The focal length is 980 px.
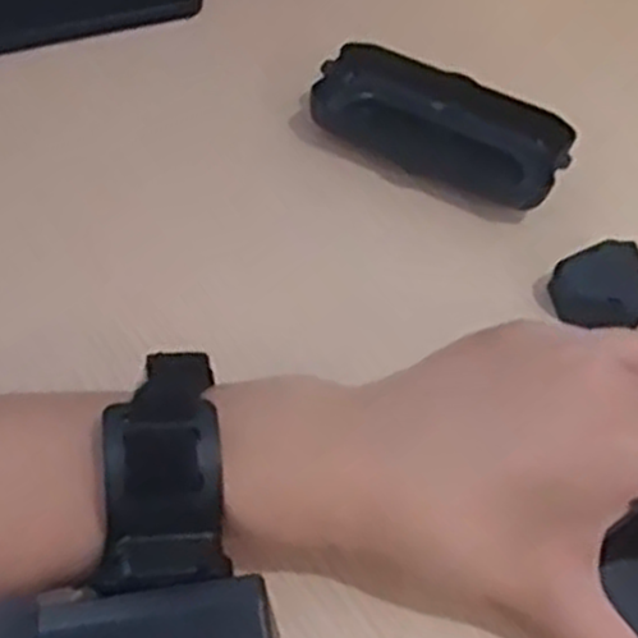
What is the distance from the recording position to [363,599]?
1.126 ft

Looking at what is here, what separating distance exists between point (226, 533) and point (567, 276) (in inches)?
7.26

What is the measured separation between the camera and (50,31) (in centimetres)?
46.5

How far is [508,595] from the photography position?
320 millimetres

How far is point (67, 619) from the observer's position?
0.292m

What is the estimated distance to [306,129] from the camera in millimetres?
459

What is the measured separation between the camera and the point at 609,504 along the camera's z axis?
30.7 centimetres

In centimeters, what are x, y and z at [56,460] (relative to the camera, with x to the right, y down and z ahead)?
(-8.3, 4.5, 30.6)

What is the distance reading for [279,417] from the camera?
316 mm

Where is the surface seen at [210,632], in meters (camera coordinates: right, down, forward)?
(-0.033, 0.090, 0.291)

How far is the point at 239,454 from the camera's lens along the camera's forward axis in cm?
30.2

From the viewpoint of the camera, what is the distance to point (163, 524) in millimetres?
299

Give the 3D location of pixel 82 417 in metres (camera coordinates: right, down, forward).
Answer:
(-0.077, 0.032, 0.313)
